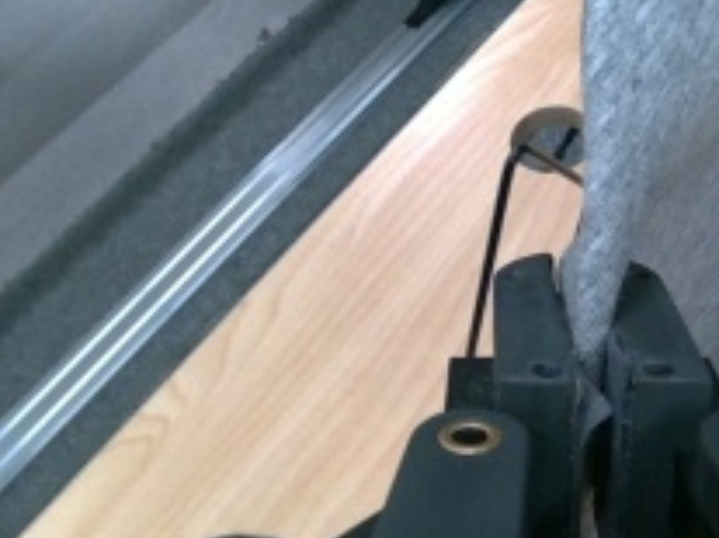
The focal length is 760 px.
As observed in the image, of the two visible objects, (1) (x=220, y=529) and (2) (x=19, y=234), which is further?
(2) (x=19, y=234)

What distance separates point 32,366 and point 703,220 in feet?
4.09

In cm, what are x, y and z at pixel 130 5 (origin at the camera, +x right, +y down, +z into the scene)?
(-45.7, -54.1, 165.0)

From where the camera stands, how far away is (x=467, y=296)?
0.39 m

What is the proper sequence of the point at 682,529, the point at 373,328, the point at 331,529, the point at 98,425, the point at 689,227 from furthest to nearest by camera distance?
1. the point at 98,425
2. the point at 373,328
3. the point at 331,529
4. the point at 689,227
5. the point at 682,529

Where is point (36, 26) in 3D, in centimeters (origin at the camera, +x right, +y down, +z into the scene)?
(-65.4, -50.4, 170.0)

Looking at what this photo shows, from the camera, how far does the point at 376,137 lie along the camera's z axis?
127.9cm

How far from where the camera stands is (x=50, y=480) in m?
1.14

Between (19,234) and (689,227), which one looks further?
(19,234)

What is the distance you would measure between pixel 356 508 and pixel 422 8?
1195mm

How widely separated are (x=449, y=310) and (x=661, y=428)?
31.4 centimetres

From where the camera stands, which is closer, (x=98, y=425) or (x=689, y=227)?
(x=689, y=227)

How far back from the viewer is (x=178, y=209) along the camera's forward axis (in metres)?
1.32

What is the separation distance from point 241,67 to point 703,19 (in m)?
1.44

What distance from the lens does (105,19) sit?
1.65 metres

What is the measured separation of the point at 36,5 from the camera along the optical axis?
1.74 meters

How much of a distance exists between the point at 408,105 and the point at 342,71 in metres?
0.16

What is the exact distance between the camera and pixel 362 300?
41.0cm

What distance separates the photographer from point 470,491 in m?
0.06

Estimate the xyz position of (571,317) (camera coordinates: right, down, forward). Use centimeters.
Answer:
(2.6, 0.6, 9.0)

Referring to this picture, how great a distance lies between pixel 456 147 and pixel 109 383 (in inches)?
34.86

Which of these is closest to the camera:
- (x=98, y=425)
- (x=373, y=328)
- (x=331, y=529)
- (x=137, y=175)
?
(x=331, y=529)

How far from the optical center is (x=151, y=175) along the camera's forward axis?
1.38 metres
